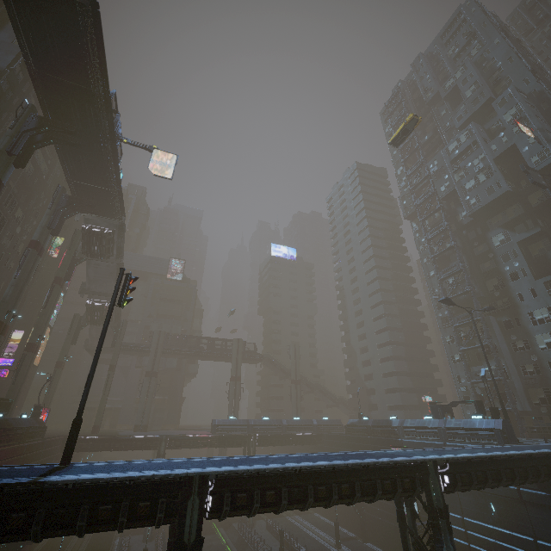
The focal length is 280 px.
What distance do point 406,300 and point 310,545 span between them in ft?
158

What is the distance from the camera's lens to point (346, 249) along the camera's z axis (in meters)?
78.0

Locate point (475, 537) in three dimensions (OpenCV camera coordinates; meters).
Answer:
(17.91, 23.46, 24.66)

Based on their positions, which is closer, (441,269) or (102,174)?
(102,174)

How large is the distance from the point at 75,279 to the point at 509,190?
99332 mm

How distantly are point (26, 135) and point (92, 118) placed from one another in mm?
5472

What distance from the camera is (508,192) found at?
38281mm

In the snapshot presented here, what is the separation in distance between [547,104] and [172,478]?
58737 millimetres

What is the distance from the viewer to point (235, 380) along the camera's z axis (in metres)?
57.7

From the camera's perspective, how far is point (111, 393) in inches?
2480

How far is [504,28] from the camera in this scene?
5209 centimetres

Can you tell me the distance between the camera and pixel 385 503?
34.2 m

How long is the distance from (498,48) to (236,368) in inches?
2939

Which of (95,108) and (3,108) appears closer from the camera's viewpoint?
(95,108)

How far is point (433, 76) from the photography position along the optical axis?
57.5 metres

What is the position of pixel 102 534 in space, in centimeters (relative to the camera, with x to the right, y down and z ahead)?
(-2395, 3571, 3803)

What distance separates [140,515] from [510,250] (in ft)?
163

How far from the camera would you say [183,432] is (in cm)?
4609

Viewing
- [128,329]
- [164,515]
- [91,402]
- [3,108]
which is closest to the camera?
[164,515]

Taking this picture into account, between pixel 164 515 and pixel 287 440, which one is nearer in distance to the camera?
pixel 164 515

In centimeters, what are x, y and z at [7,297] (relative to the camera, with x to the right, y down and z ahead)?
(-2610, 214, 2681)

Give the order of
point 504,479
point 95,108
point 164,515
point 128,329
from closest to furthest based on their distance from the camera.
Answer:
point 164,515 → point 504,479 → point 95,108 → point 128,329

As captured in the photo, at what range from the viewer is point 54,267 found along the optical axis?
49531 mm
